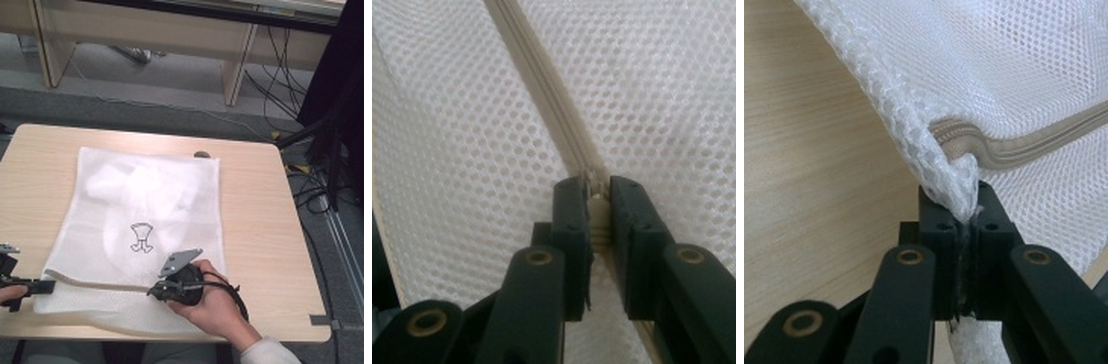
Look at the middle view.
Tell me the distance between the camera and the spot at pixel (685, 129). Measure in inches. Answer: 4.3
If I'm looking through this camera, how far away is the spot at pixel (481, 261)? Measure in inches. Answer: 4.1
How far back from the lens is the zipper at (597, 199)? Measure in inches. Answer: 4.0
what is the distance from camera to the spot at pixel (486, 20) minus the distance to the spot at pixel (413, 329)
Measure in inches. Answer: 3.1
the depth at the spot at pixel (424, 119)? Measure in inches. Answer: 4.6
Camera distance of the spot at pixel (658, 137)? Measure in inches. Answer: 4.4
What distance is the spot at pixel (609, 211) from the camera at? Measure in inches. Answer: 3.9
